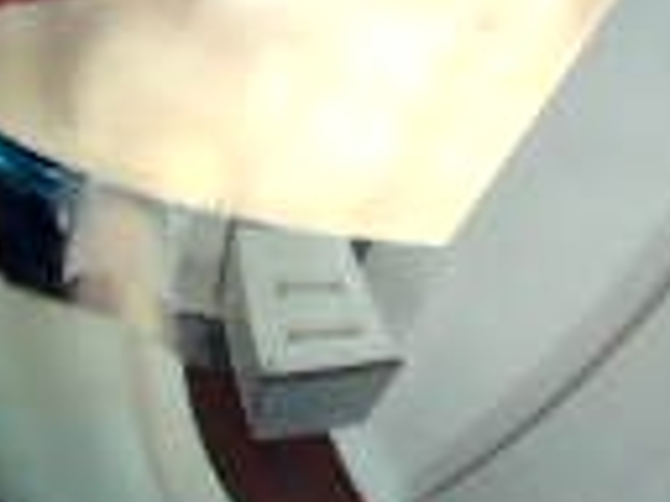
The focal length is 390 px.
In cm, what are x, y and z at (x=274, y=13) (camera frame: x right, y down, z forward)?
(-5.2, -15.0, 25.0)

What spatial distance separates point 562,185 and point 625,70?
30.5 centimetres

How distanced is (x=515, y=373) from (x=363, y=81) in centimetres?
90.3

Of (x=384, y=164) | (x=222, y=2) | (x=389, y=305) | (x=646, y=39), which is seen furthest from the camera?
(x=389, y=305)

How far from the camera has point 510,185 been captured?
3.043 feet

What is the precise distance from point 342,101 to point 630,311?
0.73 meters

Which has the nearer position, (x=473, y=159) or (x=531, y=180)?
(x=473, y=159)

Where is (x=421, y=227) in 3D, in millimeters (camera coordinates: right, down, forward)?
(96, -25, 469)

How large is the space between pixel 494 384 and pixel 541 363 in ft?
0.54

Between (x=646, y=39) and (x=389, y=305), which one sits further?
(x=389, y=305)

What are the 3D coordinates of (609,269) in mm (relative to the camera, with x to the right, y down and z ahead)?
(537, 86, 727)

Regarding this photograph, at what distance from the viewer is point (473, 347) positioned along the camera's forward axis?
108.6 cm

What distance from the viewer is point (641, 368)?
687 millimetres

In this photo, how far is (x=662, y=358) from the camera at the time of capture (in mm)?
647

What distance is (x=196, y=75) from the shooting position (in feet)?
0.92

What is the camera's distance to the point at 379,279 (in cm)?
144.0

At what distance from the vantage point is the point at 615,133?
0.66 meters

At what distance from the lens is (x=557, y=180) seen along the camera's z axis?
80.6 cm

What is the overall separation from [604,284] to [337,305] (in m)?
0.78

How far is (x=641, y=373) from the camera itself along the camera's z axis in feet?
2.26

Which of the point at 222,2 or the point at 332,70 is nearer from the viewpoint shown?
the point at 222,2

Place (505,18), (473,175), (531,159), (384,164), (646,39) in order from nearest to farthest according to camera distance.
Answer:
1. (505,18)
2. (384,164)
3. (473,175)
4. (646,39)
5. (531,159)

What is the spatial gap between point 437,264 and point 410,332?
253 mm
